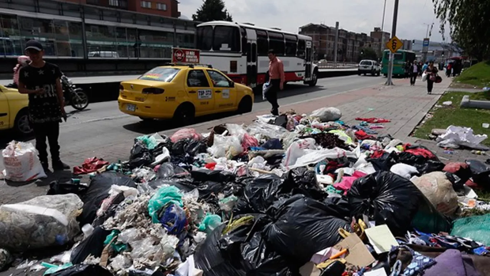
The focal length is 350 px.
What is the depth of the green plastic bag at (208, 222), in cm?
347.7
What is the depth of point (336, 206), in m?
3.506
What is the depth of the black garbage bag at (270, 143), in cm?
622.7
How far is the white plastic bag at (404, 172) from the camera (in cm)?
474.2
